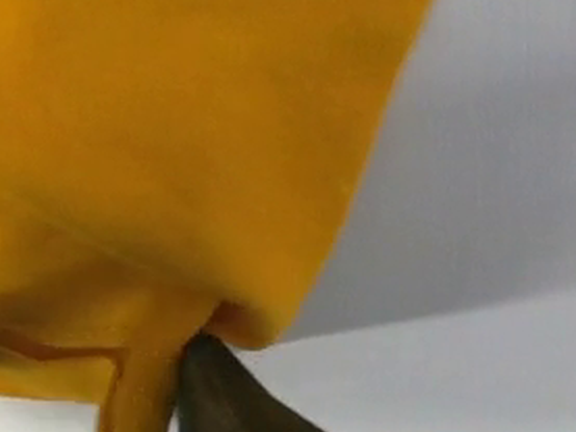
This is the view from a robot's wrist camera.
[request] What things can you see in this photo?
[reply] An orange-yellow cloth, a dark object at the bottom edge that is probably part of the gripper, and a pale surface.
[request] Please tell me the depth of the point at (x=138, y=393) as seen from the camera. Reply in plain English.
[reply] The distance between the camera and the point at (x=138, y=393) comes out to 145 millimetres.
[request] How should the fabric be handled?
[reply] Pinch it gently by an edge or fold.
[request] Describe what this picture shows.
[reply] A blurry close-up shows a folded orange-yellow fabric against a pale grey-white surface, with a dark tip touching it near the bottom.
